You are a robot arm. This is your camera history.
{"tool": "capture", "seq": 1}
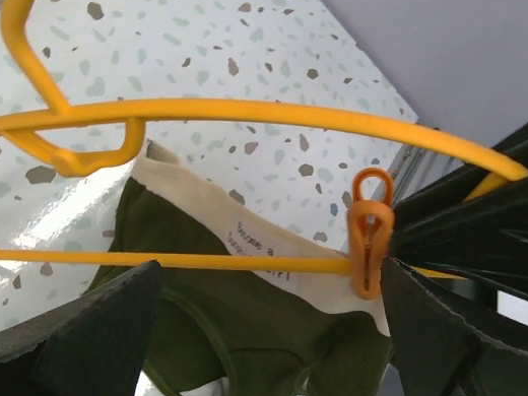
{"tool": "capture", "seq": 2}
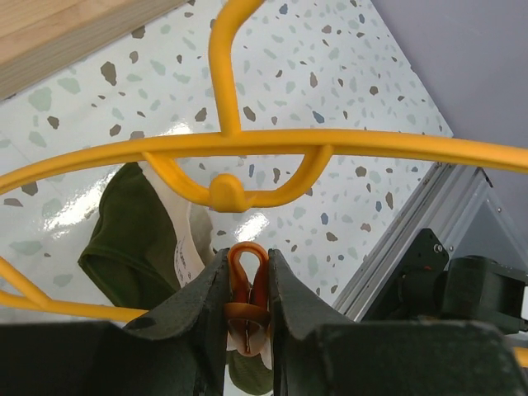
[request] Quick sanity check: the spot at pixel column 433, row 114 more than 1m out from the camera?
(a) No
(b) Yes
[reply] a
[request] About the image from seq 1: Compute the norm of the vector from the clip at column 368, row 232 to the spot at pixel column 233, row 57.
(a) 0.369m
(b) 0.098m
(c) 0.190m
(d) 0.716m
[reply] a
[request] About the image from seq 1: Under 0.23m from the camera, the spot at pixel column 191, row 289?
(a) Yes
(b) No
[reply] b
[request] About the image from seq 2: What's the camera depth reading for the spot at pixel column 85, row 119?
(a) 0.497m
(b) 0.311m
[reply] b
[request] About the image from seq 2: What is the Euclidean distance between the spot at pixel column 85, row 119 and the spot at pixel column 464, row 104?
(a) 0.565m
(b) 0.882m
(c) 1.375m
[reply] a
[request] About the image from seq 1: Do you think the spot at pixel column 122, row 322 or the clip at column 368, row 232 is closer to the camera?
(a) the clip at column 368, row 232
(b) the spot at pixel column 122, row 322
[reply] b
